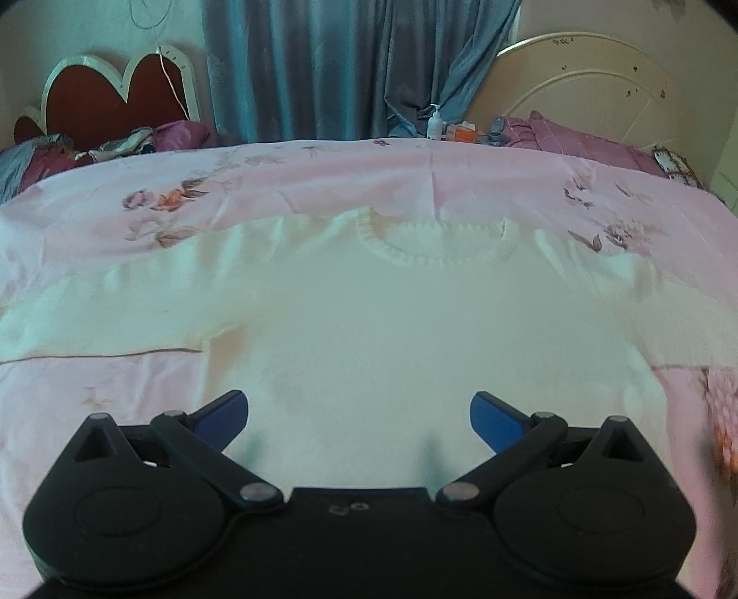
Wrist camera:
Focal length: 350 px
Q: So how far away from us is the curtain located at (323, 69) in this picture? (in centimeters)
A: 117.5
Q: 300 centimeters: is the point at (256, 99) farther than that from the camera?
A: No
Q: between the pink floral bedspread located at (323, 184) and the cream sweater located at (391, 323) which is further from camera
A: pink floral bedspread
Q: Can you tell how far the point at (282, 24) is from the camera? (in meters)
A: 0.988
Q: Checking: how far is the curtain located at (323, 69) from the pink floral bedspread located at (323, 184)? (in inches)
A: 46.6
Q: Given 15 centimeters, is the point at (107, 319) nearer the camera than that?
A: No
